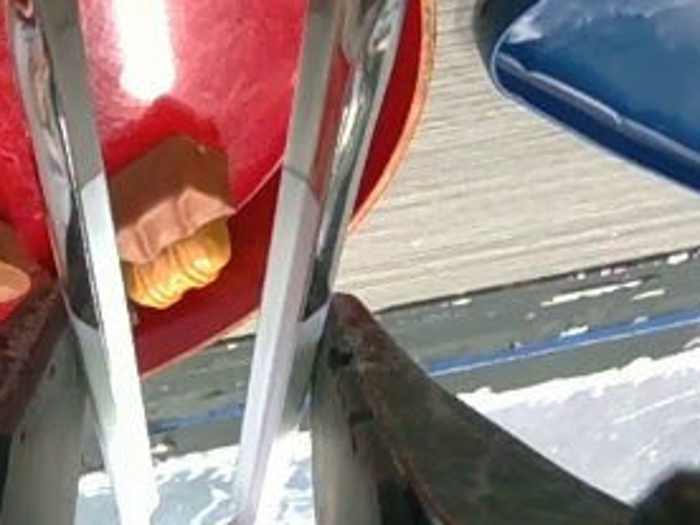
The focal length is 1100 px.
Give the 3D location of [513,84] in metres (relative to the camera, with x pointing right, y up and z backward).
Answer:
(0.039, 0.044, -0.272)

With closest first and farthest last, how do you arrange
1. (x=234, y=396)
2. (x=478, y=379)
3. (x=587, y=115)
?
(x=587, y=115)
(x=234, y=396)
(x=478, y=379)

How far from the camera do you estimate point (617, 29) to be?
0.885ft

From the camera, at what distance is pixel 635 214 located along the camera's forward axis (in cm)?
38.1

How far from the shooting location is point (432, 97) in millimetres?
282

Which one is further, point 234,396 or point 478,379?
point 478,379

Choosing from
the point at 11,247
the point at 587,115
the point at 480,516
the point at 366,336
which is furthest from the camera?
the point at 587,115

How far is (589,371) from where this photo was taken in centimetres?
51.0

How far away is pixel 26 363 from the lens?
0.11 meters

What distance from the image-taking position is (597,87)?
0.961ft

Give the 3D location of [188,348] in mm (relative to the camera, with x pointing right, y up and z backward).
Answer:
(-47, -25, -317)

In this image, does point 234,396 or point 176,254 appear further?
point 234,396

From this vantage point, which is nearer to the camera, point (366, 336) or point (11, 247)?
point (366, 336)

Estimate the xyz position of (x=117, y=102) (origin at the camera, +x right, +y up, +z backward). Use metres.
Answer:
(-0.053, 0.036, -0.243)

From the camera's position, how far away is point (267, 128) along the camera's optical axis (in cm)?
27.0

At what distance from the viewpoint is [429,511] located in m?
0.07

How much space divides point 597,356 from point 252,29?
0.997 feet

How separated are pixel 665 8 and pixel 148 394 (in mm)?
238

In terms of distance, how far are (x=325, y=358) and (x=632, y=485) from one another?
677 mm

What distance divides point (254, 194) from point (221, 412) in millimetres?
174

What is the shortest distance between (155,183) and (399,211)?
0.10 meters

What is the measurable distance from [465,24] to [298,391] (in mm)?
143

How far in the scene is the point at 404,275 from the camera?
37.6cm
